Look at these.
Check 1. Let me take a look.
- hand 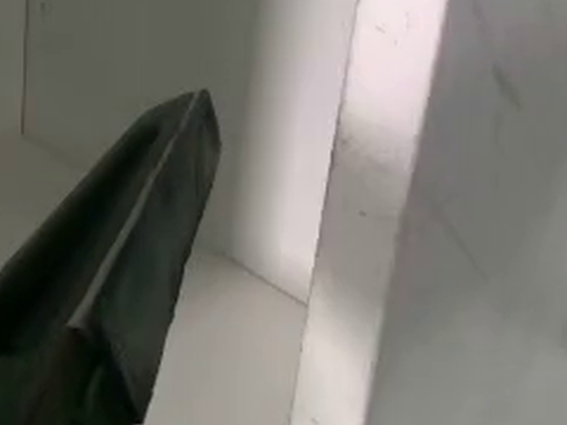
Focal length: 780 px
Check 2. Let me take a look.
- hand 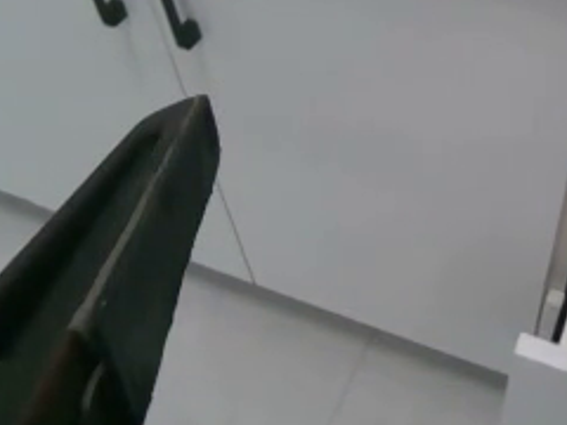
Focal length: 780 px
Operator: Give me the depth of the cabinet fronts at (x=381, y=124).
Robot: Approx. 0.657 m.
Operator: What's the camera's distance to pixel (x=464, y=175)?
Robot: Approx. 0.661 m.
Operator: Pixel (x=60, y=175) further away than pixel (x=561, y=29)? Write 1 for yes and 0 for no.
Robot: 1
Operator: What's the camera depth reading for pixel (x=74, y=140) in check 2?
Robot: Approx. 0.949 m.
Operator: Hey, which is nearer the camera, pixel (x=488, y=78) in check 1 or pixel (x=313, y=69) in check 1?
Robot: Pixel (x=488, y=78) in check 1.
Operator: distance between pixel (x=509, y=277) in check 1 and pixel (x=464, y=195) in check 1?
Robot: Approx. 0.034 m.
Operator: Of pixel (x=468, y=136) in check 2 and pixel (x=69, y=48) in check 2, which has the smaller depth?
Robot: Pixel (x=468, y=136) in check 2.
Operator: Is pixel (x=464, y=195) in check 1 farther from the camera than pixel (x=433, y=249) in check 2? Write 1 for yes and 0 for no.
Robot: 0
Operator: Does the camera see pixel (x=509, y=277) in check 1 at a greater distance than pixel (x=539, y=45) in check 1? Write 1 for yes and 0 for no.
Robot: 1
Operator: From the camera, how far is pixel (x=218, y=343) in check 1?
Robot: Approx. 0.351 m.
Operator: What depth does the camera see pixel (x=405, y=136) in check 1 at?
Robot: Approx. 0.119 m.
